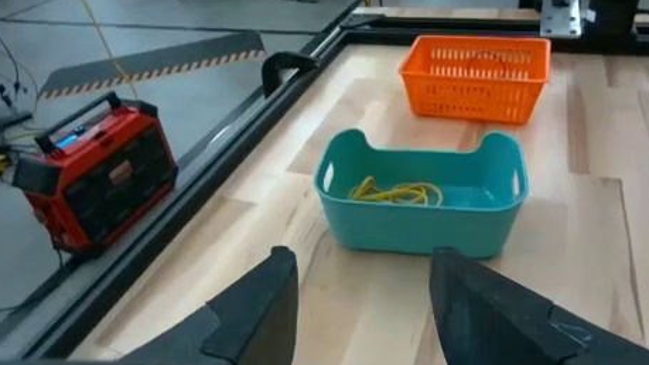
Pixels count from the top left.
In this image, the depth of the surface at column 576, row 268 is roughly 33.2 centimeters.
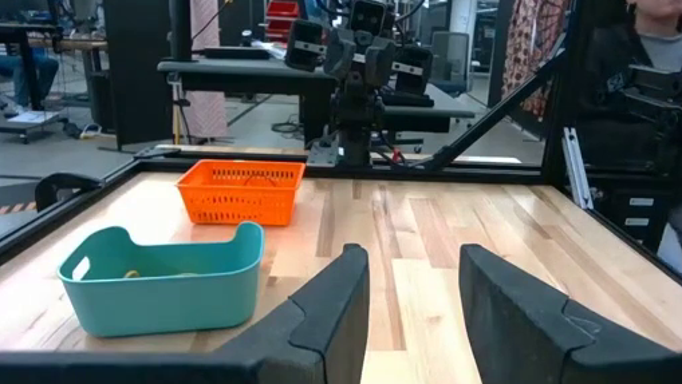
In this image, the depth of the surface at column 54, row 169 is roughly 340.2 centimeters.
